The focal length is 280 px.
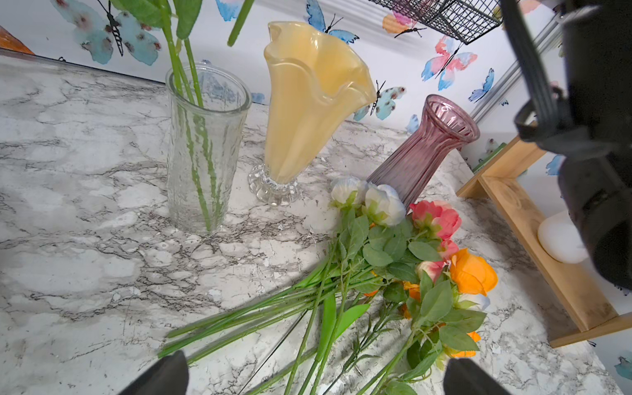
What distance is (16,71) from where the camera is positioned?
429 mm

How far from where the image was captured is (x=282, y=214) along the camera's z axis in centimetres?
46.9

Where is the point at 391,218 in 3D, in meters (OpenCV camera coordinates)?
(0.122, 0.032, 0.446)

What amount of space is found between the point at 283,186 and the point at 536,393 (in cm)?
53.5

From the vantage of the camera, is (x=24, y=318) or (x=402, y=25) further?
(x=402, y=25)

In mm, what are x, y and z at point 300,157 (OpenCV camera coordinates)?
(-22, -52, 399)

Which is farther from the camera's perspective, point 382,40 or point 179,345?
point 382,40

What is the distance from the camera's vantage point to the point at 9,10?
0.43 m

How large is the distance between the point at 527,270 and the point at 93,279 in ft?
2.72

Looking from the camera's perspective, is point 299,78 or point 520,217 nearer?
point 299,78

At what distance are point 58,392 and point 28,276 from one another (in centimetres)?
12.0

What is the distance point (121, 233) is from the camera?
349 mm

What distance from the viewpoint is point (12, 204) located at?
0.32 metres

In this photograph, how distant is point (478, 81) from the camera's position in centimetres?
81.1

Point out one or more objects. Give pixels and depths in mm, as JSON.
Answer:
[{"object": "yellow vase", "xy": [309, 100], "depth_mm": 312}]

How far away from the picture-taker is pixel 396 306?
1.365 ft

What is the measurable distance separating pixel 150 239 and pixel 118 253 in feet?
0.12

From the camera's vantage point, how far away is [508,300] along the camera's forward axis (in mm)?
565
